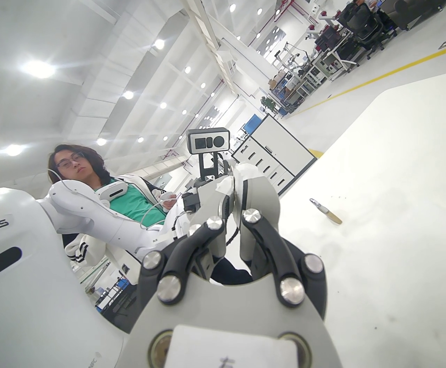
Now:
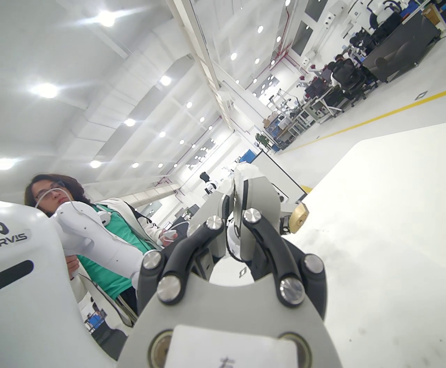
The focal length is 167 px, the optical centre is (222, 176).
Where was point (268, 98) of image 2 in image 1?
[274, 55]
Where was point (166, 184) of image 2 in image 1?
[173, 157]
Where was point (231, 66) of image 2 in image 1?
[230, 20]
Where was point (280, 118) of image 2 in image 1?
[288, 78]
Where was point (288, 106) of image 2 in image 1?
[296, 62]
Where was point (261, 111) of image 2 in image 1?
[267, 70]
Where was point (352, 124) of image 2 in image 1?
[368, 79]
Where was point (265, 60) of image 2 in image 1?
[268, 10]
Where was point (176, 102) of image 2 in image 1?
[174, 68]
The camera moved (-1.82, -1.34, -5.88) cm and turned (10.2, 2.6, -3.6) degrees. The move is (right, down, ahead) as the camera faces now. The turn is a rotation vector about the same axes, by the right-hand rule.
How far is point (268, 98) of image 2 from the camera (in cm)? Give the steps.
In image 1: (274, 55)
Lens distortion: small
With the camera's turn undone = (274, 55) rotated by (-10.2, -2.6, 3.6) degrees = (267, 99)
Parallax in x = 267 - 268 = -1 px, too small to triangulate
Depth ~ 642.9 cm
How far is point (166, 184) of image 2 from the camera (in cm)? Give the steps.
In image 1: (173, 157)
Lens distortion: small
With the camera's turn undone = (173, 157) rotated by (-10.2, -2.6, 3.6) degrees = (165, 183)
Parallax in x = 165 - 166 = -1 px, too small to triangulate
Depth ~ 652.7 cm
